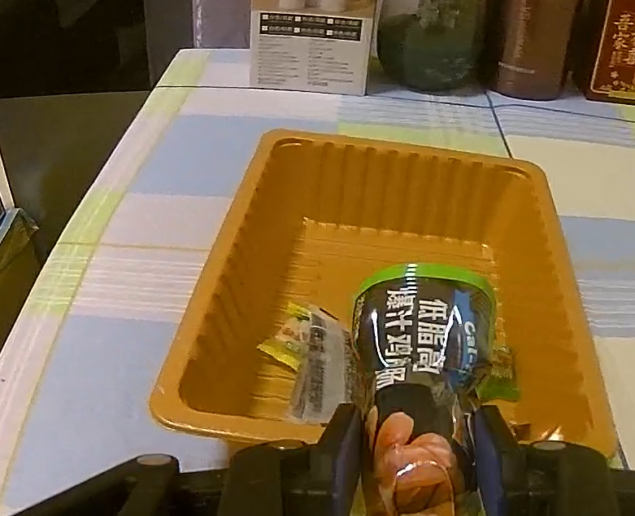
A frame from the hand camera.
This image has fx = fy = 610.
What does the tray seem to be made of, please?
It seems to be made of plastic.
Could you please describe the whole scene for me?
An orange-brown tray sits on a table with a pastel checked covering, and a few small packets lie inside it. Black gripper fingers are at a dark snack packet with a green top edge. A box and some containers stand along the back of the table.
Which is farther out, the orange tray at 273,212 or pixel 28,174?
pixel 28,174
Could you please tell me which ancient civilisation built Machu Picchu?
Machu Picchu was built by the Inca.
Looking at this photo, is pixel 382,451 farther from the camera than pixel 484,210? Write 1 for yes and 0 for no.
0
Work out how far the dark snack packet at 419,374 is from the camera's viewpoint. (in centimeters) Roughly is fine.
16
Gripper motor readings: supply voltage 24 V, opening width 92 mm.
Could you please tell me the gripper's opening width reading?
92 mm.
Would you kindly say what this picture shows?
It shows a black gripper at a dark snack packet over an orange-brown tray holding other small packets on a checked tablecloth.
